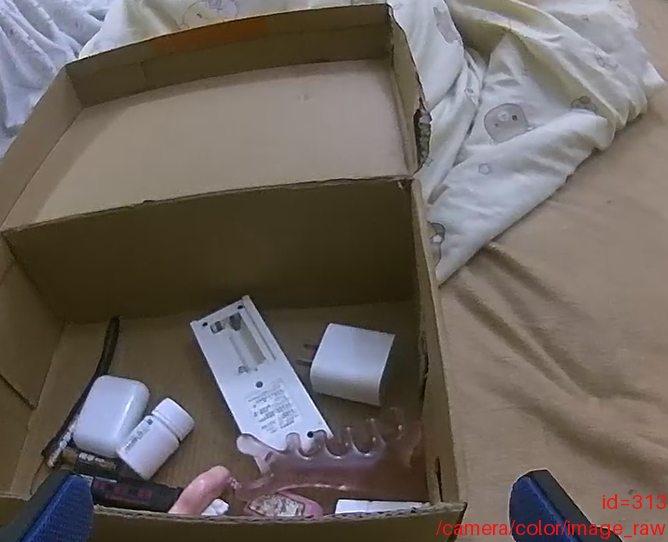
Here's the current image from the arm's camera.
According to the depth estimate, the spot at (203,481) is 9.2 in from the camera.
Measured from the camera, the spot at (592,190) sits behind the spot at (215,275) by 2.4 in.
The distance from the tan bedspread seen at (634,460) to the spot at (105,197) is 14.0 in.
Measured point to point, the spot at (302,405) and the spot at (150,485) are 4.0 in apart.
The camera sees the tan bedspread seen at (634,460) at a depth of 9.0 in.
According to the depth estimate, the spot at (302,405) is 10.8 in from the camera.
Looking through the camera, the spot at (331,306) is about 13.6 in away.
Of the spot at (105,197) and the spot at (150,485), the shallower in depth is the spot at (150,485).
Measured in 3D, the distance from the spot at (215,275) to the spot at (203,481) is 5.6 in.
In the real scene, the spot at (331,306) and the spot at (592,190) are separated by 9.8 in, point to point.
